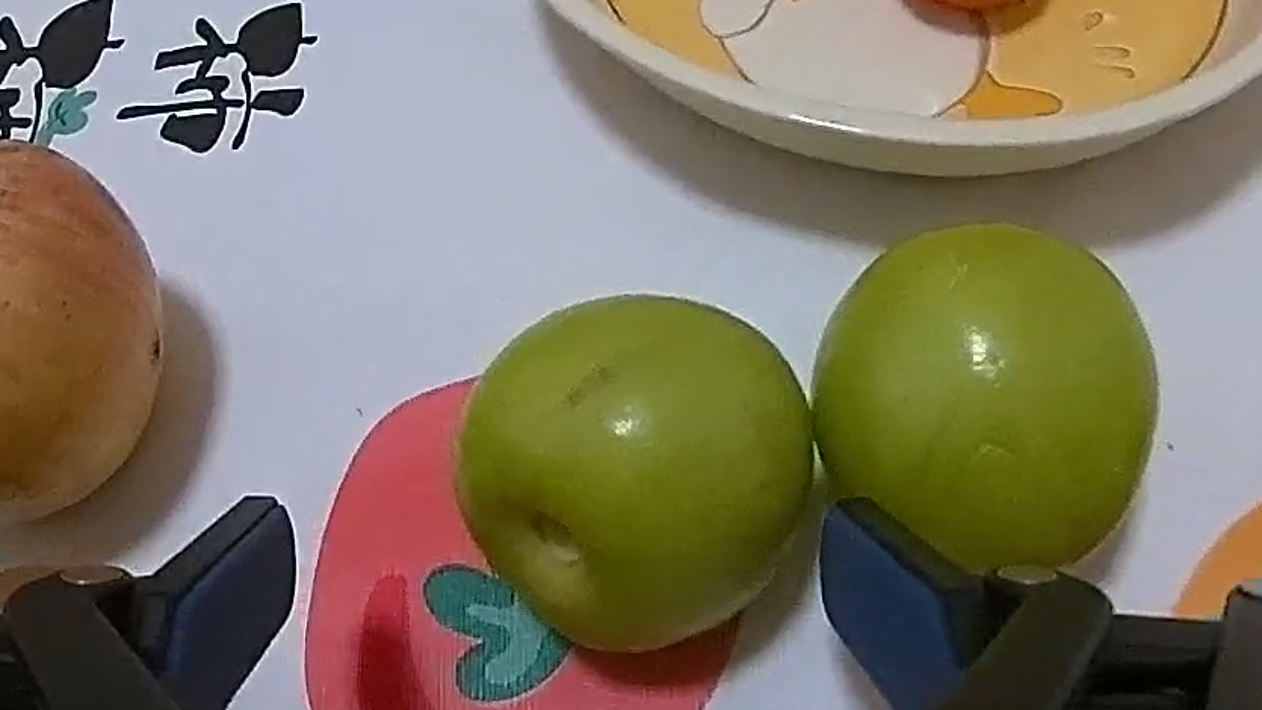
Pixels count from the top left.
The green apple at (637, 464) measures 0.051 metres across.
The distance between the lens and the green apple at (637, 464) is 0.149 metres.
